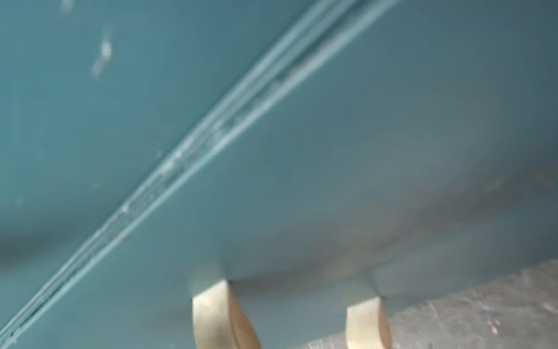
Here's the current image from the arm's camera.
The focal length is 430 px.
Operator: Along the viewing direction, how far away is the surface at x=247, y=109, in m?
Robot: 0.054m, roughly.
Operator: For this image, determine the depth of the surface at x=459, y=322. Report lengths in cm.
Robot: Approximately 17.9cm.
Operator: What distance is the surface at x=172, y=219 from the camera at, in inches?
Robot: The depth is 2.8in.
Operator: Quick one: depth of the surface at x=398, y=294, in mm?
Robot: 159mm or so.
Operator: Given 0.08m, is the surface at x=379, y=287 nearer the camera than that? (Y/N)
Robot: N
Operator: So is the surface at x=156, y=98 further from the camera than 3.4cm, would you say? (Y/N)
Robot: Y
